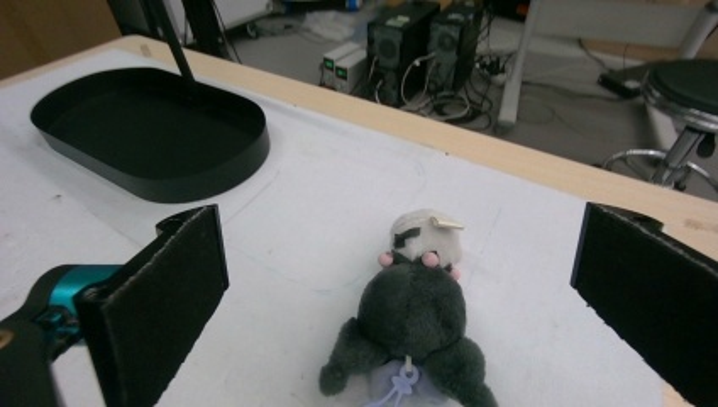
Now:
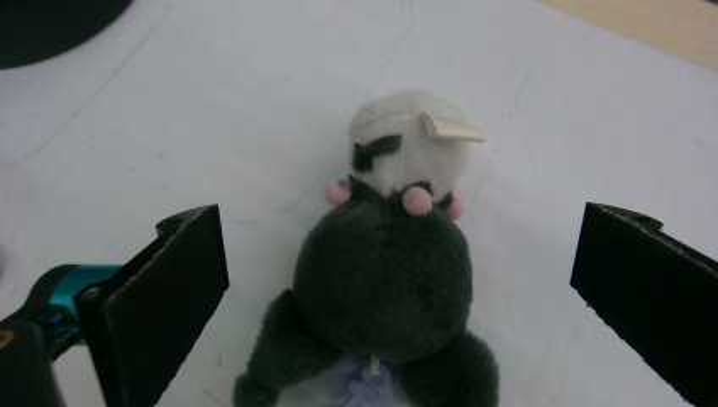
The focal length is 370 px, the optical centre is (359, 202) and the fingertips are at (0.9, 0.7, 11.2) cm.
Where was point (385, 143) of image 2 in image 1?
[412, 231]
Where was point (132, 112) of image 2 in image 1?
[254, 227]
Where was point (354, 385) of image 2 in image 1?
[395, 379]
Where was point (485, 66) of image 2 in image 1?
[472, 206]
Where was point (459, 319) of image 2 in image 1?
[457, 322]
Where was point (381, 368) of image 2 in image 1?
[413, 367]
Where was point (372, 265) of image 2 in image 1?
[406, 288]
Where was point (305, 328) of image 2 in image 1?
[365, 334]
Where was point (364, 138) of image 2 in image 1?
[400, 231]
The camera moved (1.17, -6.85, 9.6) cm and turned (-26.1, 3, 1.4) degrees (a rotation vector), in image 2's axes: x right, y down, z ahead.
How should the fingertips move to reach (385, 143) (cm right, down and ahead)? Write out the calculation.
Match in image 1: (412, 231)
Lens distortion: small
With the camera's turn undone = (412, 231) rotated by (26.1, -3, -1.4) degrees = (394, 55)
Shift in y = 55 − 143 = -88 px
Pixels from centre = 55 − 202 = -147 px
Depth = (focal length × move down − pixels from centre × move ahead) ÷ shift = (370 × (-6.85) − (-147) × 9.6) ÷ (-88) = (-2534.5 − (-1411.2)) ÷ (-88) = -1123.3 ÷ (-88) = 12.8 cm
Right of the camera = (x − centre x) × depth ÷ focal length = (385 − 359) × 12.8 ÷ 370 = 0.9 cm
Down from the camera = (y − centre y) × depth ÷ focal length = (143 − 202) × 12.8 ÷ 370 = -2.0 cm
From the fingertips = (right, down, depth) − fingertips = (0.9, -2.0, 12.8) − (0.9, 0.7, 11.2) = (0.0, -2.7, 1.6) cm
Between the fingers? no
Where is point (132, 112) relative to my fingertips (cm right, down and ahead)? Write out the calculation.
Match in image 1: (254, 227)
Lens distortion: small
With the camera's turn undone = (254, 227) rotated by (26.1, -3, -1.4) degrees = (222, 53)
Shift in x = 222 − 132 = 90 px
Pixels from centre = 222 − 359 = -137 px
Depth = (focal length × move right − pixels from centre × move ahead) ÷ shift = (370 × 1.17 − (-137) × 9.6) ÷ 90 = (432.9 − (-1315.2)) ÷ 90 = 1748.1 ÷ 90 = 19.4 cm
Right of the camera = (x − centre x) × depth ÷ focal length = (132 − 359) × 19.4 ÷ 370 = -11.9 cm
Down from the camera = (y − centre y) × depth ÷ focal length = (112 − 202) × 19.4 ÷ 370 = -4.7 cm
From the fingertips = (right, down, depth) − fingertips = (-11.9, -4.7, 19.4) − (0.9, 0.7, 11.2) = (-12.8, -5.4, 8.2) cm
Between the fingers? no
